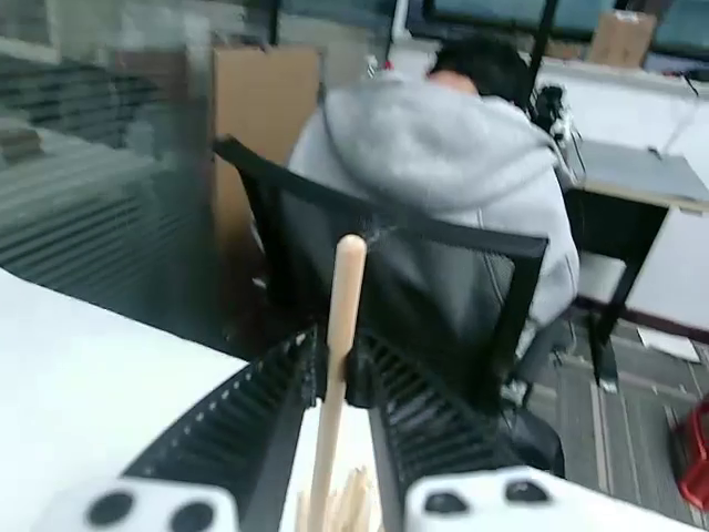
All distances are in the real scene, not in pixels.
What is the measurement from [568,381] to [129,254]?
1432mm

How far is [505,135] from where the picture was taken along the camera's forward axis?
652 mm

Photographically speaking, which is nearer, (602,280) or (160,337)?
(160,337)

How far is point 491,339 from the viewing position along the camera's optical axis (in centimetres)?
69.8

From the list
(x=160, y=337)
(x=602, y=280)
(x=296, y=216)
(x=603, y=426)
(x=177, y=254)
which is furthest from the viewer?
(x=602, y=280)

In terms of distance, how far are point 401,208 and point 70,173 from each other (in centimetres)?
62.0

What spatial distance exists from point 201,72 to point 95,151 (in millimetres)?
313

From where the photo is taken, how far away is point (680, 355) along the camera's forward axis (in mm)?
1934

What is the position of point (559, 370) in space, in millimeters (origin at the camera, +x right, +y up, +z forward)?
(688, -368, 1769)

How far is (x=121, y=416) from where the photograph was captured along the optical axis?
476 millimetres

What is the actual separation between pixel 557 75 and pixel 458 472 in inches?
74.34

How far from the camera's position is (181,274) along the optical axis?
120.8 cm

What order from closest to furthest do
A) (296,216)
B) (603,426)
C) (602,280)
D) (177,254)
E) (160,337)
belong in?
1. (160,337)
2. (296,216)
3. (177,254)
4. (603,426)
5. (602,280)

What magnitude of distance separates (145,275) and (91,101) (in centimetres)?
37.7

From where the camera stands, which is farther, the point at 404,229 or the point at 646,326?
the point at 646,326

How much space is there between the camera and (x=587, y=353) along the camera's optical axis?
1.87m

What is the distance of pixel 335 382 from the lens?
0.14m

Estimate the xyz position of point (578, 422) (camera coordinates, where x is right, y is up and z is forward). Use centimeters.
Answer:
(66.5, -48.6, 155.9)

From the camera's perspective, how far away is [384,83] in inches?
28.85

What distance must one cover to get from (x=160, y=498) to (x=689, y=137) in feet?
6.61

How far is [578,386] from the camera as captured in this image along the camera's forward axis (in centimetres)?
170.9

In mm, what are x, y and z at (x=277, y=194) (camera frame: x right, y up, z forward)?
(-127, 105, 728)

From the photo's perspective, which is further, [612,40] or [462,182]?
[612,40]
